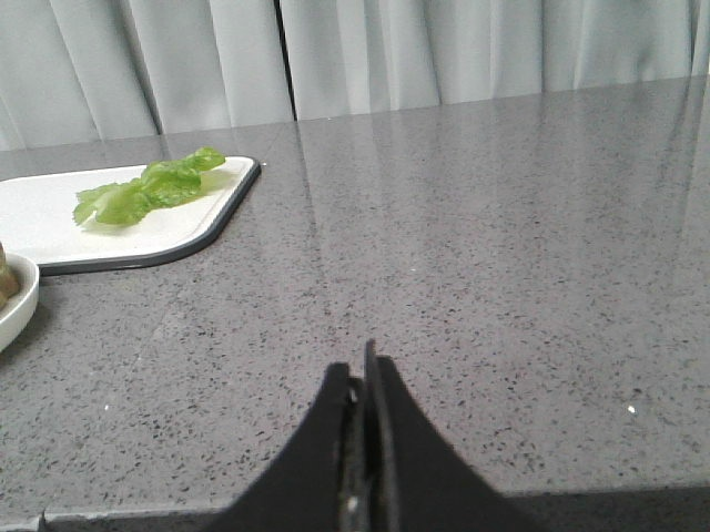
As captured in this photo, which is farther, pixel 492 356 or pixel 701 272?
pixel 701 272

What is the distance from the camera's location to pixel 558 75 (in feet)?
2.39

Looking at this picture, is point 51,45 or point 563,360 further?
point 51,45

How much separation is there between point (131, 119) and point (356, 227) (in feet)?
1.65

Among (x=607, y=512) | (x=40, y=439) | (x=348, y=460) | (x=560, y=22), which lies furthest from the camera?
(x=560, y=22)

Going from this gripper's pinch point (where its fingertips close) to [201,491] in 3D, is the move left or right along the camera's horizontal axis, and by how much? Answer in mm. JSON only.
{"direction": "left", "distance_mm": 59}

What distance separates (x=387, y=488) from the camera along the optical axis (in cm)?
7.0

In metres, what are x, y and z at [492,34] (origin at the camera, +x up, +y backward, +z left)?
(0.275, -0.693, -0.177)

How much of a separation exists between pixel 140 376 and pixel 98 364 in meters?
0.03

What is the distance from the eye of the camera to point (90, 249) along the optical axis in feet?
1.33

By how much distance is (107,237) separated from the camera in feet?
1.39

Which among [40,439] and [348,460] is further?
[40,439]

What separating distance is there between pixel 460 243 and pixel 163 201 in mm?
266

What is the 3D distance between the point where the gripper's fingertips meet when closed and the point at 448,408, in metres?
0.12

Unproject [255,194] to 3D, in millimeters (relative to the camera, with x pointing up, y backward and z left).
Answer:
(53, -498, 88)

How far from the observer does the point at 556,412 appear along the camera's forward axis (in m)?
0.22

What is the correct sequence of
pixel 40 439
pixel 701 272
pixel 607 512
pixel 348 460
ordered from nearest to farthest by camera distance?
1. pixel 348 460
2. pixel 607 512
3. pixel 40 439
4. pixel 701 272

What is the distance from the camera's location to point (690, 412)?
21.0 centimetres

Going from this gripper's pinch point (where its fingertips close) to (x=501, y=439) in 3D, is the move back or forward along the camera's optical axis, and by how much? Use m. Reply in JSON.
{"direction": "forward", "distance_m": 0.092}

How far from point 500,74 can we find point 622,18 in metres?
0.16

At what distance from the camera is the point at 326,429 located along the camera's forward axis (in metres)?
0.09

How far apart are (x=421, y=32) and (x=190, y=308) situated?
51.7 centimetres

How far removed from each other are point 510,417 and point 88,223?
0.38m

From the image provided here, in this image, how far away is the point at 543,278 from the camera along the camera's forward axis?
1.015ft

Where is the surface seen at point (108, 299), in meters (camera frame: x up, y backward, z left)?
(-0.029, -0.347, 0.154)

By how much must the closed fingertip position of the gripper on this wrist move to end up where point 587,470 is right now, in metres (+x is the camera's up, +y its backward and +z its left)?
(-0.044, -0.076, -0.079)

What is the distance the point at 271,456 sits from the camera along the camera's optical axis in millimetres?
215
